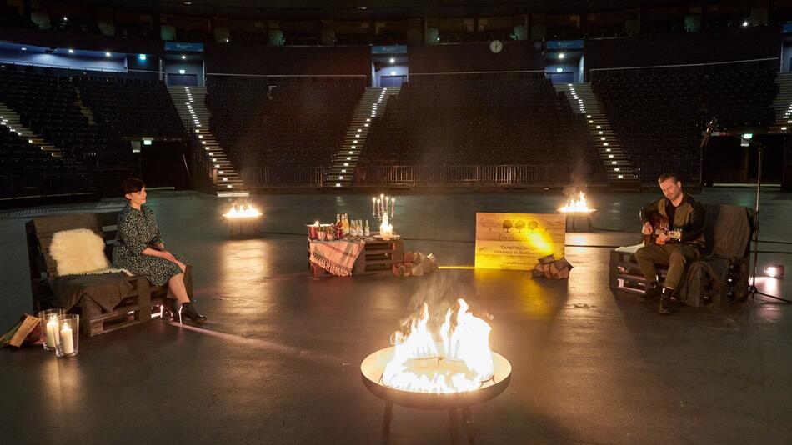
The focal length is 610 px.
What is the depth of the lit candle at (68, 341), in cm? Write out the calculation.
Edge pixels: (66, 323), (69, 355)
Actual size ~ 27.3 cm
Size in the image = sqrt((69 - 66)**2 + (355 - 323)**2) = 32 px
Depth = focal length * actual size / size in the image = 610 * 27.3 / 32 = 520.4 cm
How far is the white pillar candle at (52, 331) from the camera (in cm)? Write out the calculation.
Edge pixels: (52, 315), (51, 347)
Actual size ~ 28.0 cm
Size in the image = sqrt((52 - 51)**2 + (347 - 315)**2) = 32 px
Depth = focal length * actual size / size in the image = 610 * 28.0 / 32 = 533.8 cm
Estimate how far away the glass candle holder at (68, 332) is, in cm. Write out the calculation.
Edge pixels: (67, 313), (66, 357)
Actual size ~ 37.9 cm
Size in the image = sqrt((67 - 66)**2 + (357 - 313)**2) = 44 px
Depth = focal length * actual size / size in the image = 610 * 37.9 / 44 = 525.4 cm
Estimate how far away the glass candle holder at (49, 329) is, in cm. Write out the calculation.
Edge pixels: (51, 308), (45, 349)
Actual size ~ 36.4 cm
Size in the image = sqrt((51 - 45)**2 + (349 - 308)**2) = 41 px
Depth = focal length * actual size / size in the image = 610 * 36.4 / 41 = 541.6 cm
